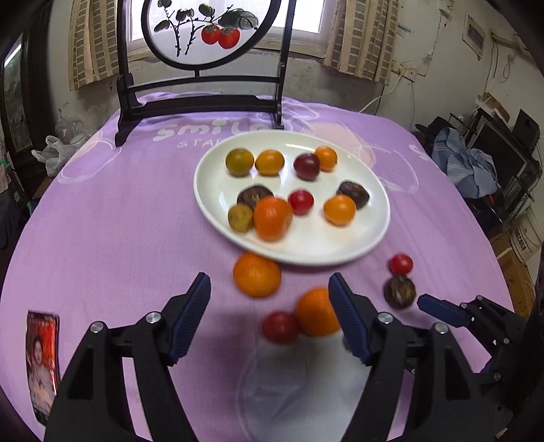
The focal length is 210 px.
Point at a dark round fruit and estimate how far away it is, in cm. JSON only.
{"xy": [306, 163], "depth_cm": 27.4}
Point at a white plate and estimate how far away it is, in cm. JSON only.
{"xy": [312, 241], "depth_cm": 22.6}
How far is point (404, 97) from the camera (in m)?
0.862
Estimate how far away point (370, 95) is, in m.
0.884
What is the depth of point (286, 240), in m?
0.222
